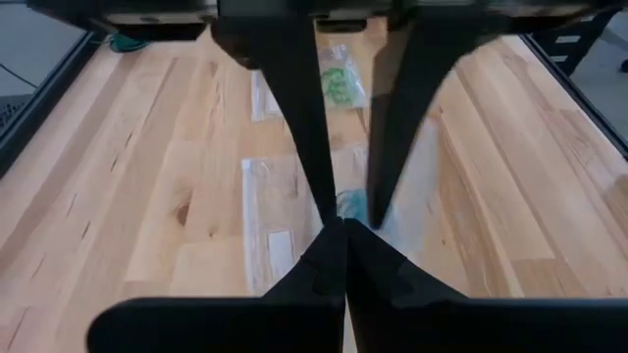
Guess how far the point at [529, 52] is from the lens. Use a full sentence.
The distance from the camera to the point at [529, 52] is 19.8in.
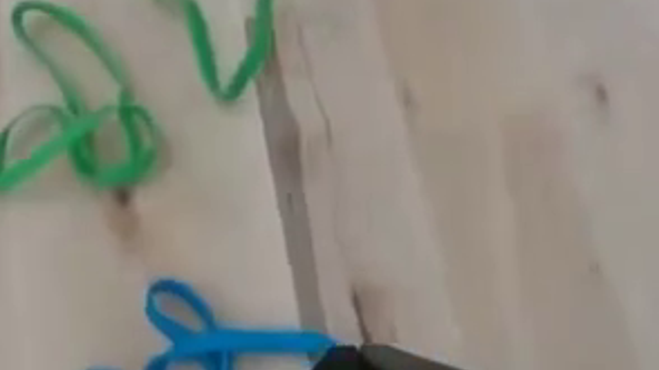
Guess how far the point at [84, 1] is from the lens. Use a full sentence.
The distance from the camera to the point at [84, 1] is 10.4in.
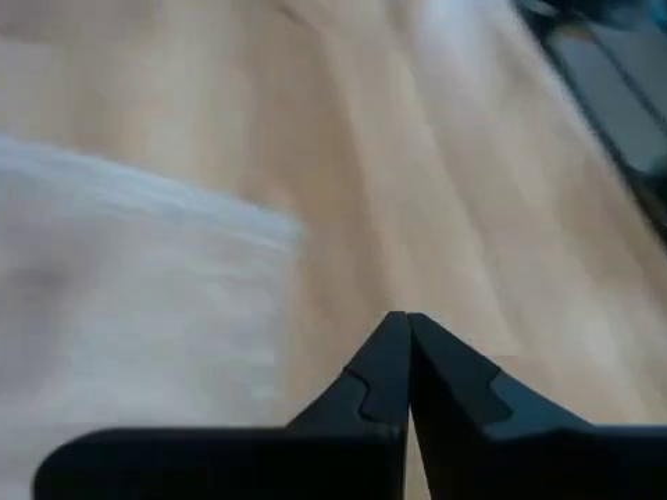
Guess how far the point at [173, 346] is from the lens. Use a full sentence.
The distance from the camera to the point at [173, 346] is 5.5in.
